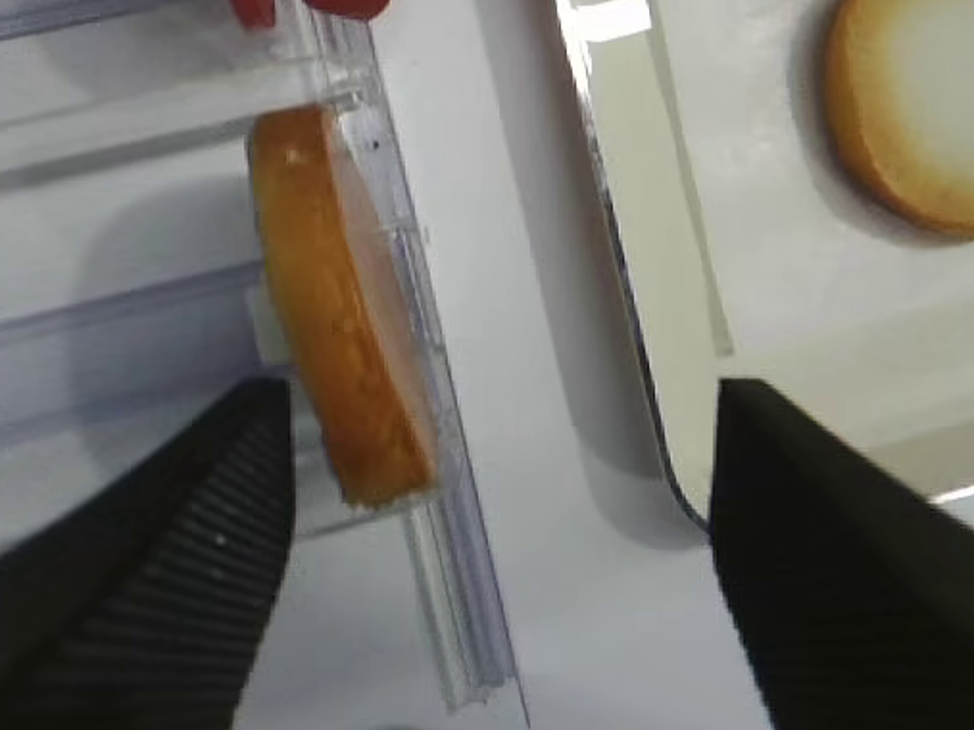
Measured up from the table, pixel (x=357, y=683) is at 0 centimeters.
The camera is 29 centimeters above the table.
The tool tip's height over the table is 17 centimeters.
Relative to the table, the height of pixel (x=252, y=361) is 0 centimeters.
